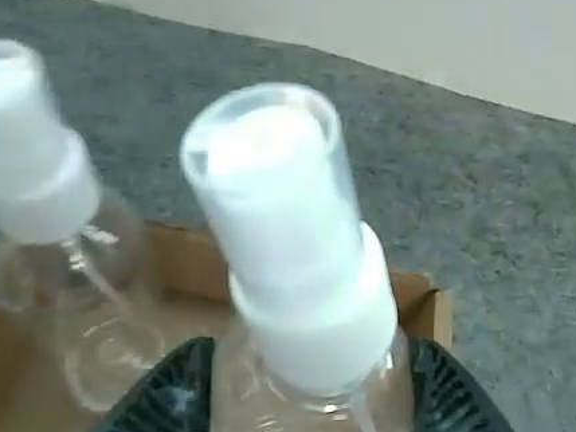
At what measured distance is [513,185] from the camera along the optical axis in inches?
11.73

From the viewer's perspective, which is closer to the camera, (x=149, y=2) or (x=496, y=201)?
(x=496, y=201)

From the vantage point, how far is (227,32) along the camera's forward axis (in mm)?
354

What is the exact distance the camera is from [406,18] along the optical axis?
322mm

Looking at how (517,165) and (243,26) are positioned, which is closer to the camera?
(517,165)

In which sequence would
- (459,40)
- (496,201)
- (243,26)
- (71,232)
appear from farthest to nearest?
(243,26)
(459,40)
(496,201)
(71,232)

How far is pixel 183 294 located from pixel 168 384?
0.473ft

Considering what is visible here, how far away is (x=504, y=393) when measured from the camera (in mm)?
234

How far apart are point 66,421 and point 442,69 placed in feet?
0.824

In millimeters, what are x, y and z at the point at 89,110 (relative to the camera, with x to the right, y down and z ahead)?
(-98, -52, 311)

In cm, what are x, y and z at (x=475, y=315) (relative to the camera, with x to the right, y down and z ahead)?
(8.1, 4.3, 25.3)

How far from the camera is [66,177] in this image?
0.135 meters

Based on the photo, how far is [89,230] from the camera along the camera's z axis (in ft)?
0.497

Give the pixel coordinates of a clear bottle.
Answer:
(290, 322)

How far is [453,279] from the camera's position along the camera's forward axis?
263mm

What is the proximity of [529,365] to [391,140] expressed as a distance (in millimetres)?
130

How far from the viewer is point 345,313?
0.315ft

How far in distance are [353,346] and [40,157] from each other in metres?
0.076
